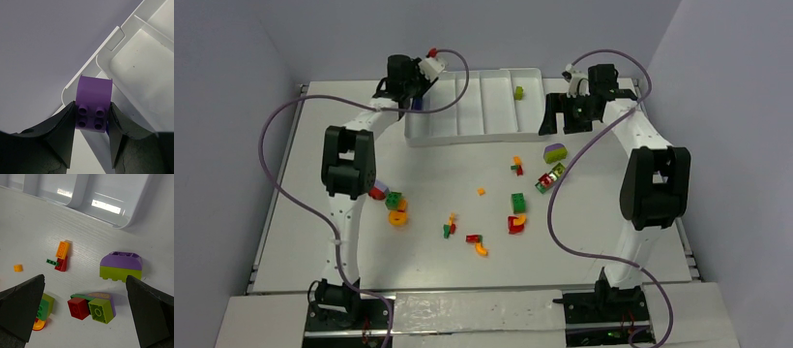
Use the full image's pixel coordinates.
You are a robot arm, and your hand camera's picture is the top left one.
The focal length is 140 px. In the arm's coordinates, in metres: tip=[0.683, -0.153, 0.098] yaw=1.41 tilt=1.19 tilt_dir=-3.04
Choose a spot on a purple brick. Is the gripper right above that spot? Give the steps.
Purple brick: pixel (93, 103)
Where the gripper would land: (92, 104)
Error right in the picture: about 0.013 m
Error up in the picture: about -0.001 m
Picture right, in the arm's axes = (cos(yaw), sin(yaw)) = (cos(1.41), sin(1.41)) = (0.160, 0.987)
Picture up, in the arm's axes = (-sin(yaw), cos(yaw)) = (-0.987, 0.160)
Move = error right * picture right + error up * picture up = 0.013 * (0.160, 0.987) + (-0.001) * (-0.987, 0.160) = (0.003, 0.013) m
New position = tip + move = (0.683, -0.153) + (0.003, 0.013) = (0.686, -0.140) m
Length of the move = sqrt(0.003^2 + 0.013^2) = 0.013 m
Lined up (within 0.02 m)? 0.013 < 0.02, so yes
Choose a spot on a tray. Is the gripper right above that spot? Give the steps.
Tray: pixel (156, 76)
Where the gripper would land: (92, 104)
Error right in the picture: about 0.054 m
Error up in the picture: about 0.042 m
Picture right, in the arm's axes = (cos(yaw), sin(yaw)) = (cos(1.41), sin(1.41)) = (0.160, 0.987)
Picture up, in the arm's axes = (-sin(yaw), cos(yaw)) = (-0.987, 0.160)
Move = error right * picture right + error up * picture up = 0.054 * (0.160, 0.987) + 0.042 * (-0.987, 0.160) = (-0.033, 0.060) m
New position = tip + move = (0.683, -0.153) + (-0.033, 0.060) = (0.650, -0.093) m
Length of the move = sqrt((-0.033)^2 + 0.060^2) = 0.068 m
Lined up (within 0.02 m)? 0.068 >= 0.02, so no
